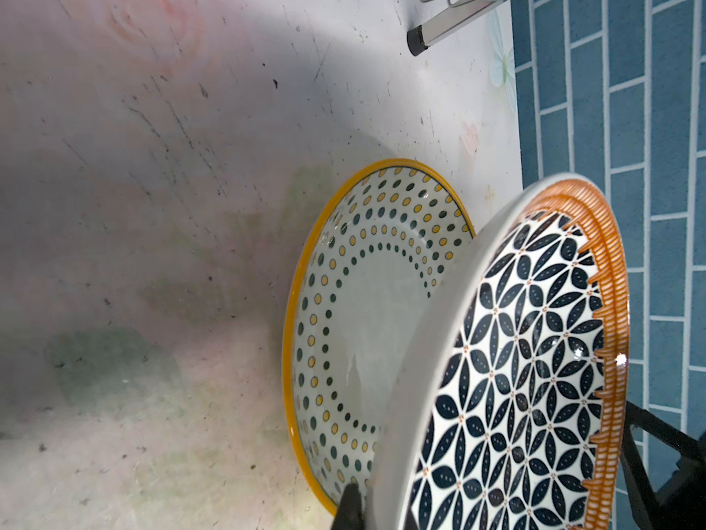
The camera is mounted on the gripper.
Depth comparison of point <111, 176> and the black-and-white geometric plate seen at <519, 390>: the farther is the black-and-white geometric plate seen at <519, 390>.
The estimated distance from point <432, 125> to the black-and-white geometric plate seen at <519, 390> is 0.210 m.
By my estimate, point <509, 485> is 0.160 m from the camera.
